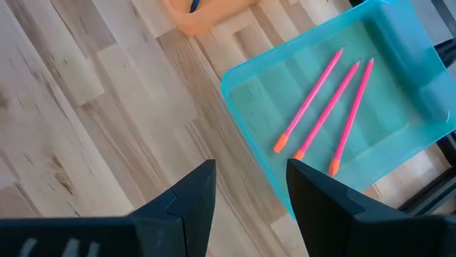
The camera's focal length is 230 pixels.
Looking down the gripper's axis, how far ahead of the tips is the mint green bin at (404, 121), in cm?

22.7 cm.

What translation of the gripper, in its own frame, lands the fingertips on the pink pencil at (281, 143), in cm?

Right 5.3 cm / down 7.1 cm / forward 18.6 cm.

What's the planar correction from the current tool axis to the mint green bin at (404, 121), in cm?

Right 24.4 cm / down 5.3 cm.

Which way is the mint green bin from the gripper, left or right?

Right.

